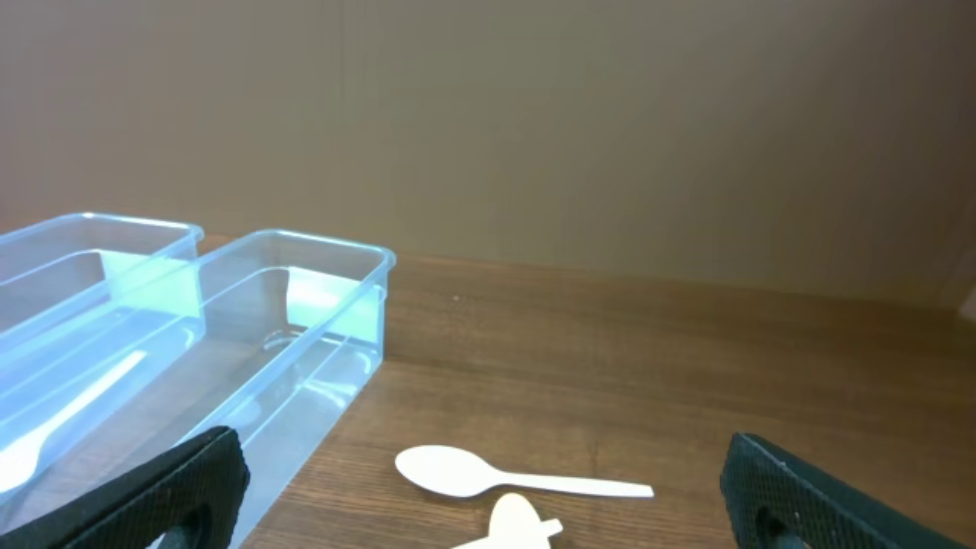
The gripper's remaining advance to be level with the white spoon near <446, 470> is 0.159 m.
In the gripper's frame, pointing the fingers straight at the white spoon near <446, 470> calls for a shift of 0.025 m to the left and 0.171 m down.
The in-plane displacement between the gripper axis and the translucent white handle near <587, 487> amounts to 0.067 m to the right and 0.190 m down.
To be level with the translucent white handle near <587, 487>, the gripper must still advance 0.164 m.
